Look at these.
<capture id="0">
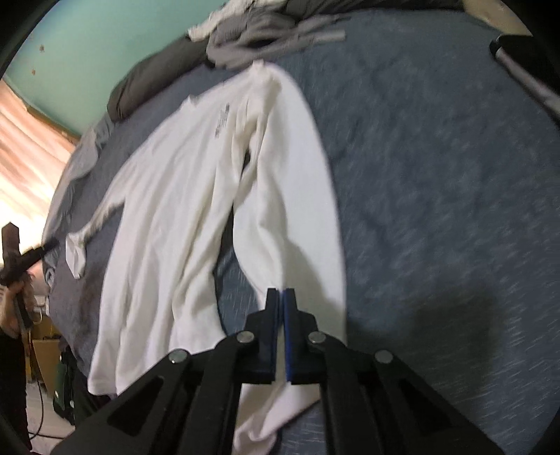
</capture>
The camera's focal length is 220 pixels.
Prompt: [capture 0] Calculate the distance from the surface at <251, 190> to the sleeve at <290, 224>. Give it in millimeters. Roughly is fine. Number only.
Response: 70

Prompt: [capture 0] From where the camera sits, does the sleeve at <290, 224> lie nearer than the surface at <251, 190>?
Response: yes

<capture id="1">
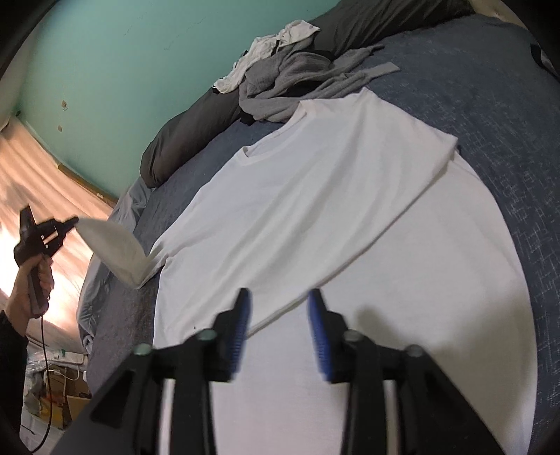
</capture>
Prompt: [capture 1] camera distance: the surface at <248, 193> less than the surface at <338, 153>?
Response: no

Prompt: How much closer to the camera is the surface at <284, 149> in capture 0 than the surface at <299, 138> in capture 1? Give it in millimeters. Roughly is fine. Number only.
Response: 111

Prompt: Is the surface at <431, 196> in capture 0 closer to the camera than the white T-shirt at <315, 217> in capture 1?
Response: yes

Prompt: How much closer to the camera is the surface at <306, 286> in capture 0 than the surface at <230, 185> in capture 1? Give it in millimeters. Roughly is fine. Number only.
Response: 238

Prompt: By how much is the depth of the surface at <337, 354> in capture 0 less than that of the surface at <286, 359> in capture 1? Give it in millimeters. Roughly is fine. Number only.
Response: 99

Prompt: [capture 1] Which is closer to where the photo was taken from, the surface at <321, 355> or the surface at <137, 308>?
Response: surface at <321, 355>

